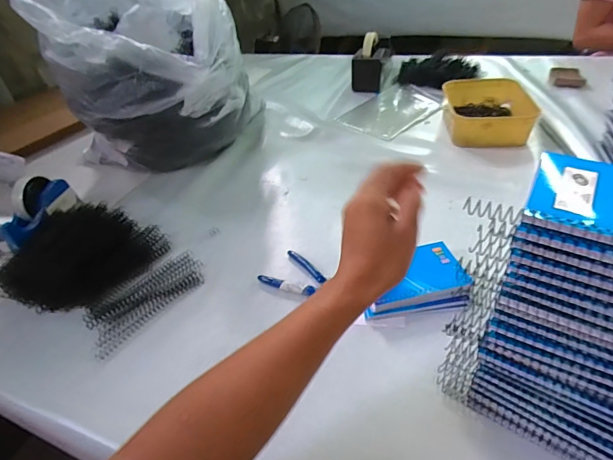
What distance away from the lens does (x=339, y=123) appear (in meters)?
0.933

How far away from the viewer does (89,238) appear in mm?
583

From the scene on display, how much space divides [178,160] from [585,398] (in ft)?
2.476

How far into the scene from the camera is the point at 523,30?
2.260 m

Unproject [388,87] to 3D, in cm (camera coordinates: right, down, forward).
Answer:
(22.7, -40.1, 107.2)

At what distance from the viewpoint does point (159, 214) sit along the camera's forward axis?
67.7cm

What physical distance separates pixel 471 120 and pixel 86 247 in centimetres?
72.0

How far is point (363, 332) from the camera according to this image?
0.485m

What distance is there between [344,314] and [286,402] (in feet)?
0.276

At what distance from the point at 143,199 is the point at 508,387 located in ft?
2.142

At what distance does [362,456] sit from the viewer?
0.377 m

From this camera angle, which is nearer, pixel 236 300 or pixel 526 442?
pixel 526 442

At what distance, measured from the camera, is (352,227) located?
1.085 feet

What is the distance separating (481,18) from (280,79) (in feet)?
5.707

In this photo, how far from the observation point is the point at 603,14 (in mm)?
1089

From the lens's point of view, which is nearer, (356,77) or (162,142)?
(162,142)

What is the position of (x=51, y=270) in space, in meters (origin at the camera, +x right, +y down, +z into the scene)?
(-0.371, 0.059, 0.546)

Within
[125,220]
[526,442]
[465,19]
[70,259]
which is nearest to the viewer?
[526,442]

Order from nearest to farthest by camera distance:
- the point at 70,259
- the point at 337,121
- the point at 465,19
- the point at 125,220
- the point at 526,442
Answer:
the point at 526,442 → the point at 70,259 → the point at 125,220 → the point at 337,121 → the point at 465,19

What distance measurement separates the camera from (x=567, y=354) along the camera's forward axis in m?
0.300

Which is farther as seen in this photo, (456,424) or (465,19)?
(465,19)

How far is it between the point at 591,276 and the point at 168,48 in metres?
0.735

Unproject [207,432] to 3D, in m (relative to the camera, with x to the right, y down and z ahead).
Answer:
(-0.071, 0.143, 0.277)
